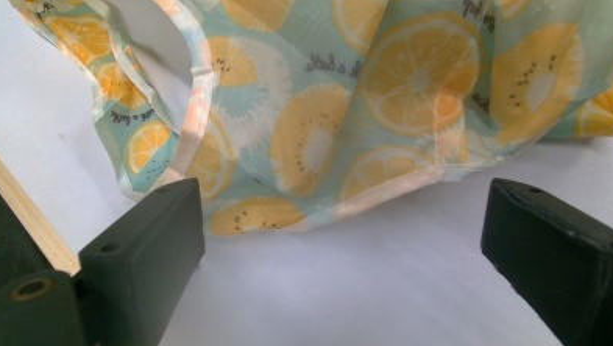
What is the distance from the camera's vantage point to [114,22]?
0.224m

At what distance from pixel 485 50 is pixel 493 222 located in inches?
2.99

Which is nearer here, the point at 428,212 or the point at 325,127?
the point at 325,127

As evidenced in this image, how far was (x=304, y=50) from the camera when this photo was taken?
0.121 metres

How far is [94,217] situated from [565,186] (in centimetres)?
24.8

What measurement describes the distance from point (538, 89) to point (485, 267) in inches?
3.23

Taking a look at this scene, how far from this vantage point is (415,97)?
0.141 m

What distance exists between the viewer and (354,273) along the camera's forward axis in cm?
16.4

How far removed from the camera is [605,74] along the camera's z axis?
0.109 metres

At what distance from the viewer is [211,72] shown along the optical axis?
0.129 metres

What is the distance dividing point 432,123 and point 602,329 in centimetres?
9.1

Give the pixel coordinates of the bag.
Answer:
[357,103]

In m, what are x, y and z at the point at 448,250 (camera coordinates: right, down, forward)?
(0.068, 0.037, 0.161)

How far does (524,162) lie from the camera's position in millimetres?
166

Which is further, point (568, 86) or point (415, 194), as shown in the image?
point (415, 194)

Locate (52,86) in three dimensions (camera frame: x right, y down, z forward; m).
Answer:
(-0.164, -0.056, 0.221)

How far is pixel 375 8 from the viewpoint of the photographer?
0.104m

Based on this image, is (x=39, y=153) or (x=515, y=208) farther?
(x=39, y=153)
